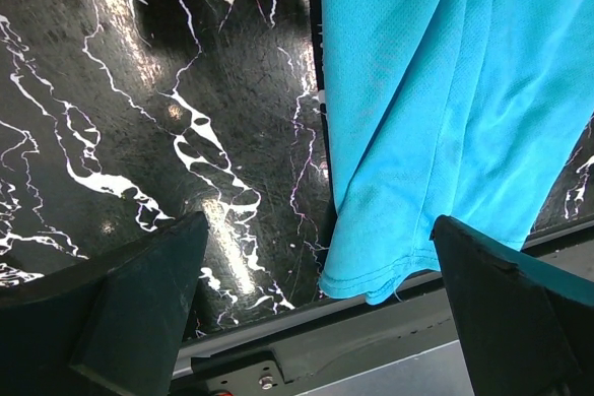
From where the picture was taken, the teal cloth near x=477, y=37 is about 199 mm away.
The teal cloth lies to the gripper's right.
